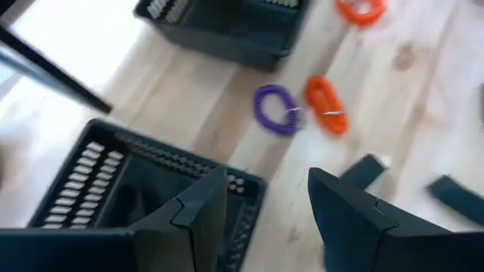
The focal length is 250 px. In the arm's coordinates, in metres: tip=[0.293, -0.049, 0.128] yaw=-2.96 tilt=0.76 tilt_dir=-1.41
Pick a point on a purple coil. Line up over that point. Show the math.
Purple coil: at (286, 128)
Going straight down, the gripper lands at: (256, 202)
Error right in the picture ≈ 0.032 m
Error up in the picture ≈ 0.074 m
Picture right, in the arm's axes = (cos(yaw), sin(yaw)) = (cos(-2.96), sin(-2.96)) = (-0.984, -0.181)
Picture up, in the arm's axes = (-sin(yaw), cos(yaw)) = (0.181, -0.984)
Move = error right * picture right + error up * picture up = 0.032 * (-0.984, -0.181) + 0.074 * (0.181, -0.984) = (-0.018, -0.079) m
Goal = tip + move = (0.293, -0.049) + (-0.018, -0.079) = (0.275, -0.128) m
Distance to move = sqrt((-0.018)^2 + (-0.079)^2) = 0.081 m
Lined up to begin with (within 0.02 m)? 0.081 >= 0.02, so no
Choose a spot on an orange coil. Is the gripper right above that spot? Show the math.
Orange coil: at (321, 97)
Going straight down, the gripper lands at: (256, 202)
Error right in the picture ≈ 0.069 m
Error up in the picture ≈ 0.108 m
Picture right, in the arm's axes = (cos(yaw), sin(yaw)) = (cos(-2.96), sin(-2.96)) = (-0.984, -0.181)
Picture up, in the arm's axes = (-sin(yaw), cos(yaw)) = (0.181, -0.984)
Move = error right * picture right + error up * picture up = 0.069 * (-0.984, -0.181) + 0.108 * (0.181, -0.984) = (-0.048, -0.119) m
Goal = tip + move = (0.293, -0.049) + (-0.048, -0.119) = (0.245, -0.168) m
Distance to move = sqrt((-0.048)^2 + (-0.119)^2) = 0.128 m
Lined up (within 0.02 m)? 0.128 >= 0.02, so no
